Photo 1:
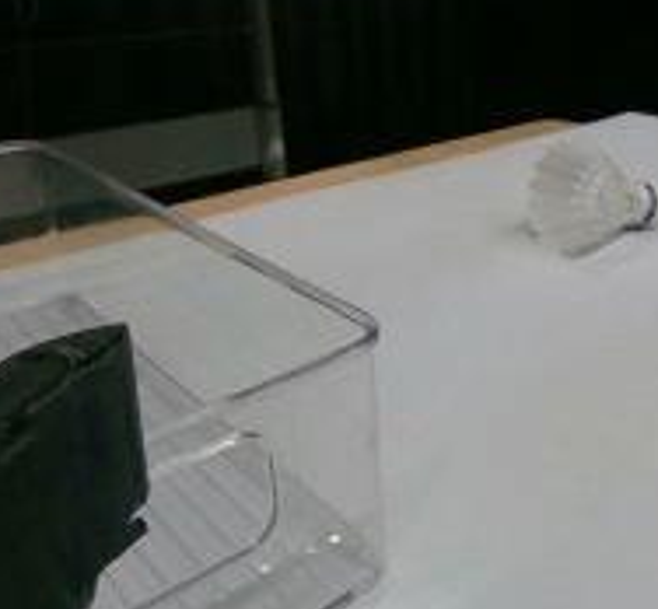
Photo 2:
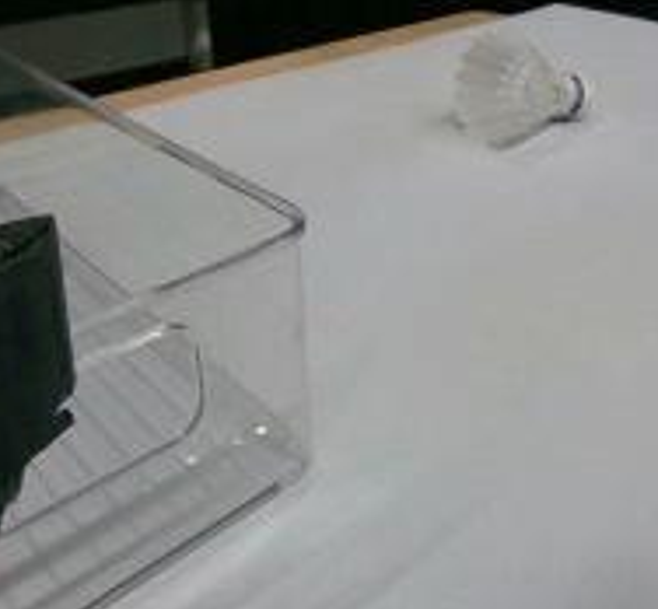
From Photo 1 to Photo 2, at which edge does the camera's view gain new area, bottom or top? bottom
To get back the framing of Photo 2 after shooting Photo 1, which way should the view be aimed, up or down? down
